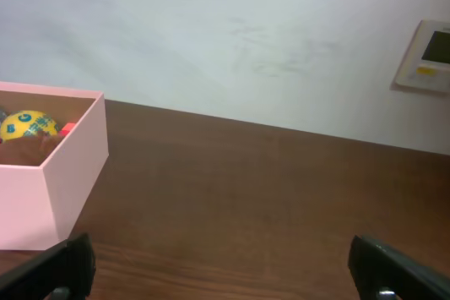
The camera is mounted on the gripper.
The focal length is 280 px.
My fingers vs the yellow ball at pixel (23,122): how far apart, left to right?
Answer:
Left by 9.9 in
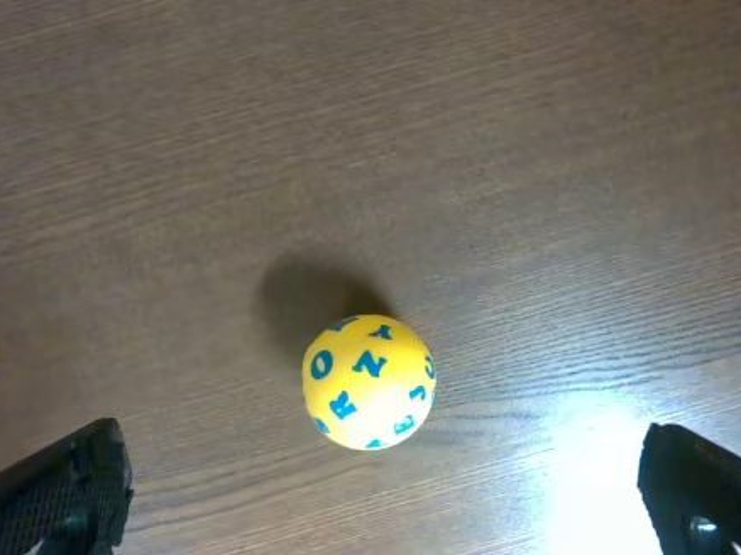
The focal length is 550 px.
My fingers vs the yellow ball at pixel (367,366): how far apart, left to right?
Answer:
Left by 0.4 in
